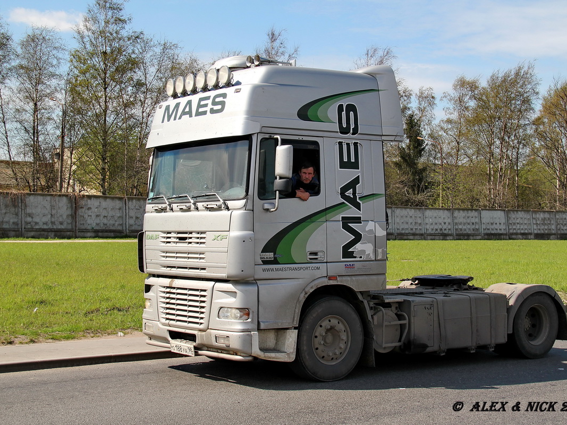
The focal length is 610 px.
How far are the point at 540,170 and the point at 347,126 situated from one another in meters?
61.4

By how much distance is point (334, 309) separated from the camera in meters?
7.42

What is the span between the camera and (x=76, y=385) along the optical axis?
722 centimetres

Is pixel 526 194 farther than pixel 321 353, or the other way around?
pixel 526 194

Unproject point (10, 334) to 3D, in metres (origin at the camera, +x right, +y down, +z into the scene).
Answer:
(-4.31, 1.93, 9.65)

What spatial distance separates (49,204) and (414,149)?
34.3 metres

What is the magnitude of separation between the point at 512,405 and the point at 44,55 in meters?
41.9

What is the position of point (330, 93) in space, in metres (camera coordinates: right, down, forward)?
(0.61, -1.53, 7.77)

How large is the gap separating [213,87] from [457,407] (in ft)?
15.5

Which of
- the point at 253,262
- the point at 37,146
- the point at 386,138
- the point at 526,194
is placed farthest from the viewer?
the point at 526,194

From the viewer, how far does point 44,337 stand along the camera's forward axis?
9739mm

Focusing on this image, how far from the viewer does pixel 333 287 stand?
765cm

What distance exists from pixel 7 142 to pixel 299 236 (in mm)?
39537

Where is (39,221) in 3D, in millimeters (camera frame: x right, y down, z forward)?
(-12982, 494, 32415)

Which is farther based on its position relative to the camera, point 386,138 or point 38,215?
point 38,215

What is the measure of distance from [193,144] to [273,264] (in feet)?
6.16

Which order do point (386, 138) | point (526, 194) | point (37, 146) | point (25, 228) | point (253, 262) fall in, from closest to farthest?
1. point (253, 262)
2. point (386, 138)
3. point (25, 228)
4. point (37, 146)
5. point (526, 194)

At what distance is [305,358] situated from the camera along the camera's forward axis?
282 inches

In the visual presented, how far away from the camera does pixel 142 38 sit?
44.4 meters

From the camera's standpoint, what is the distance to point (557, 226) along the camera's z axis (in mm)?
51326

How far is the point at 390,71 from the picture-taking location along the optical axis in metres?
8.40

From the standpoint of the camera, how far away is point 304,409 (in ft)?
20.2

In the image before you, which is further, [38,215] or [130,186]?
[130,186]
